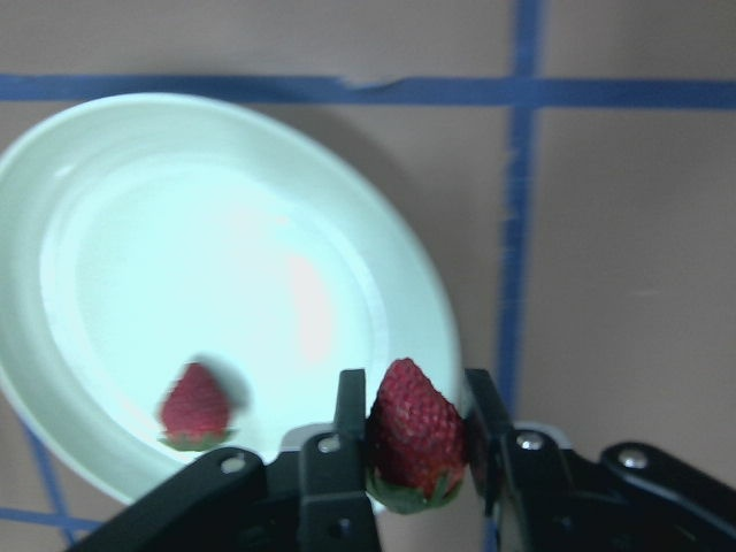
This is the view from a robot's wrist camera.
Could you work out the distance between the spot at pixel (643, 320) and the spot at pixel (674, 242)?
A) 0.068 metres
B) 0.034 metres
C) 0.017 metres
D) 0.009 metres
B) 0.034 metres
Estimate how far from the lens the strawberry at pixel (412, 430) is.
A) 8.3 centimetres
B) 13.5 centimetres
B) 13.5 centimetres
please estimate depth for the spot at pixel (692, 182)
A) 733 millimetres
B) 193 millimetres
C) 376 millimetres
B) 193 millimetres
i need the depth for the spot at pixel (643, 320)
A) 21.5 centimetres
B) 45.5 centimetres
A) 21.5 centimetres
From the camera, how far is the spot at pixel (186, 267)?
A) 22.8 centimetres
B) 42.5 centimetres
A) 22.8 centimetres
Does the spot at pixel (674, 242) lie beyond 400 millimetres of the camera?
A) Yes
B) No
B) No
